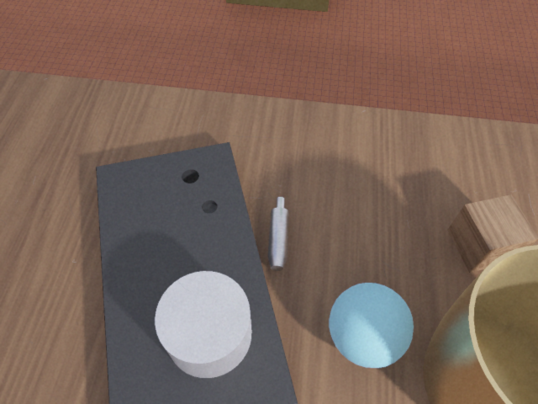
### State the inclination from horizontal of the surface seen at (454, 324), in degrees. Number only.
89

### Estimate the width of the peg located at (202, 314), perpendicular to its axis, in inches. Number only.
1.8

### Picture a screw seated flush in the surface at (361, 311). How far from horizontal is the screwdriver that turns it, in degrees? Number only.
67

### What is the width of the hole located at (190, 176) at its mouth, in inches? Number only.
0.4

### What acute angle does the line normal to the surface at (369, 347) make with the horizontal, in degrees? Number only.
40

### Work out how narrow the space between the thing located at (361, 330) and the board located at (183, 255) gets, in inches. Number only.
1.0

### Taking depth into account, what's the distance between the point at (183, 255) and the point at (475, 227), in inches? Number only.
6.6

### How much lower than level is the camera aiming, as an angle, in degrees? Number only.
57

